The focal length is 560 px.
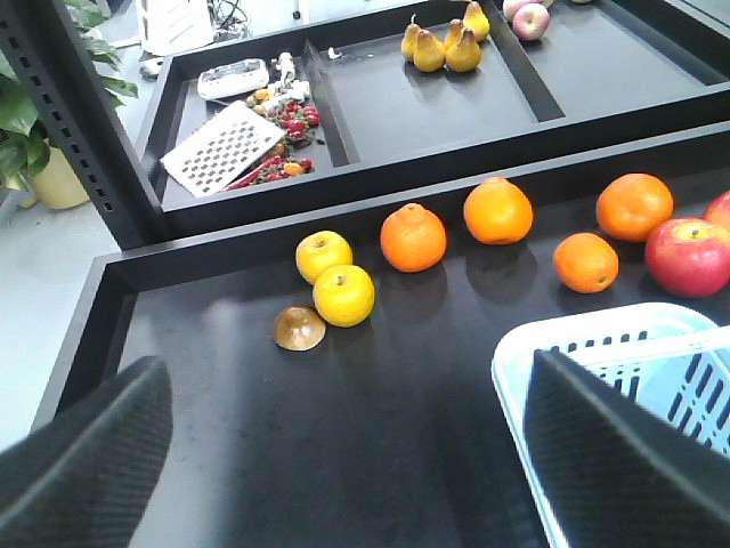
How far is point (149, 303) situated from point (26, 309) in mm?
1311

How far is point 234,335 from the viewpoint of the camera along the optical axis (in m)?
0.773

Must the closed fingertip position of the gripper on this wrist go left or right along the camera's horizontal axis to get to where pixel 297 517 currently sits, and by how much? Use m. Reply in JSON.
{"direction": "left", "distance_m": 0.055}

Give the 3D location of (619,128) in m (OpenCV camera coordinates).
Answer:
(0.434, -0.199, 0.921)

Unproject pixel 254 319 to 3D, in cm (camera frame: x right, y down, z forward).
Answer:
(-13.6, 9.5, 79.0)

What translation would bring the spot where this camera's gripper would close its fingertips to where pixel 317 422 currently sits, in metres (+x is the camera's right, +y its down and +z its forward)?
(-0.039, 0.166, 0.526)

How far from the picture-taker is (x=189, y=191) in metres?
1.058

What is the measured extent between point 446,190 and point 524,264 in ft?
0.502

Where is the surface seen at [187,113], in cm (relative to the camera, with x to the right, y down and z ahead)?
(-38.3, -32.2, 132.4)

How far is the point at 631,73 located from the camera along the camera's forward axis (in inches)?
44.09

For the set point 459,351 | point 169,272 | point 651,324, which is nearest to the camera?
point 651,324

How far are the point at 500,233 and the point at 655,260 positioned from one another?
0.187m

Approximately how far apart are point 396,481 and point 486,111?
2.525ft

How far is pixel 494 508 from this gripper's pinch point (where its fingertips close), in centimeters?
49.8

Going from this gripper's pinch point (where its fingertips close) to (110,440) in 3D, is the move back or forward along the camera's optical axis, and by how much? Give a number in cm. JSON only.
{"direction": "back", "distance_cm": 2.9}

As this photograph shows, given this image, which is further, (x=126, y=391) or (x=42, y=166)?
(x=42, y=166)

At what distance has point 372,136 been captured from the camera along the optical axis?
43.95 inches

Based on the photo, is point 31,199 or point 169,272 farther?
point 31,199

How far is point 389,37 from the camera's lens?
57.50 inches

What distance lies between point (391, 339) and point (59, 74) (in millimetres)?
529

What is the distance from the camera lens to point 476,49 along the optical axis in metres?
1.213

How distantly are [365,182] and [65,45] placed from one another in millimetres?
458

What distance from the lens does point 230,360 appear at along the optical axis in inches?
29.06

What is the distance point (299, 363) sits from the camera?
0.716 m

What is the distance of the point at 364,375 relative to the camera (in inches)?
27.00

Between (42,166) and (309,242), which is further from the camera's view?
(42,166)

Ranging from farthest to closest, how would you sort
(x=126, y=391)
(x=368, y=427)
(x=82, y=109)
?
(x=82, y=109)
(x=368, y=427)
(x=126, y=391)
